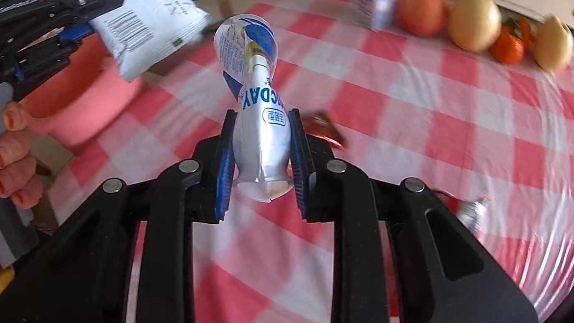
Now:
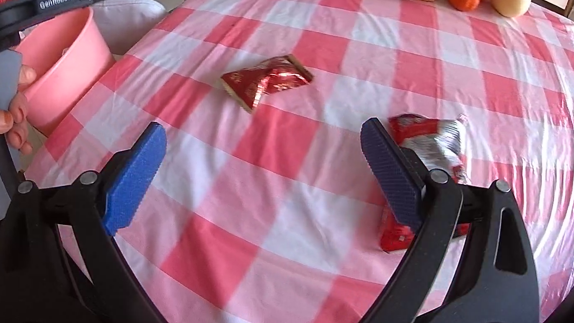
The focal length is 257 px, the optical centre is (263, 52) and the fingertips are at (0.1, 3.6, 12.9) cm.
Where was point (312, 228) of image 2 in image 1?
[322, 290]
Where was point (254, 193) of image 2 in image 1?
[274, 252]
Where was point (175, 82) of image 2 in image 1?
[207, 127]
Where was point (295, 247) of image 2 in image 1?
[304, 305]
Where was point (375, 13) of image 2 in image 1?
[416, 64]
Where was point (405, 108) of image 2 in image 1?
[432, 179]
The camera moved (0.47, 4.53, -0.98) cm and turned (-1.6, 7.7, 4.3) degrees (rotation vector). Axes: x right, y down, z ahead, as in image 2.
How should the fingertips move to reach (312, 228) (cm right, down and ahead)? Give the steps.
In image 1: (322, 290)
Lens distortion: too large to triangulate
Estimated depth: about 14.2 cm
Right of the camera: about 3.3 cm
Down from the camera: about 11.9 cm
From the fingertips = (right, down, depth) - fingertips = (3.3, 11.9, 14.2) - (0.1, 3.6, 12.9) = (3.2, 8.3, 1.3) cm
If I closed now, would that point be between the fingertips? no
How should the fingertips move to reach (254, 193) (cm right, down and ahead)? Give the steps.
In image 1: (274, 252)
Lens distortion: too large to triangulate
Estimated depth: about 16.8 cm
Right of the camera: about -0.6 cm
Down from the camera: about 10.3 cm
From the fingertips = (right, down, depth) - fingertips = (-0.6, 10.3, 16.8) - (0.1, 3.6, 12.9) = (-0.7, 6.7, 3.9) cm
If I closed now, would that point be between the fingertips? no
